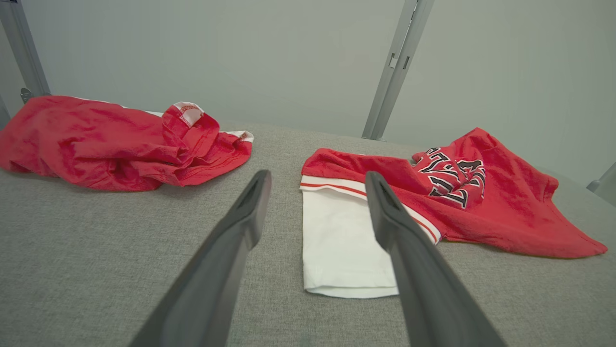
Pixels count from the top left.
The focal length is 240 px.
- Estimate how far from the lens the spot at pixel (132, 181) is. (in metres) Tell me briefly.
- Somewhere near 0.238 meters.
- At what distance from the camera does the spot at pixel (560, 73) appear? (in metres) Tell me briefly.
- Estimated at 0.681 meters.
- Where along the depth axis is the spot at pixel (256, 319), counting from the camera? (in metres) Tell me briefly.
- Approximately 0.163 meters.
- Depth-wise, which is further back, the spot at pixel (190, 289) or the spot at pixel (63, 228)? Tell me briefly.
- It would be the spot at pixel (63, 228).
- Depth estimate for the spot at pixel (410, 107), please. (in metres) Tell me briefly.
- 0.733 meters from the camera.
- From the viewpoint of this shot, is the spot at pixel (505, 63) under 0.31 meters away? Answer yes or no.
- No.
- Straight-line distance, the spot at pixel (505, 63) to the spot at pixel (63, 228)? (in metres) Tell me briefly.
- That's roughly 0.980 meters.
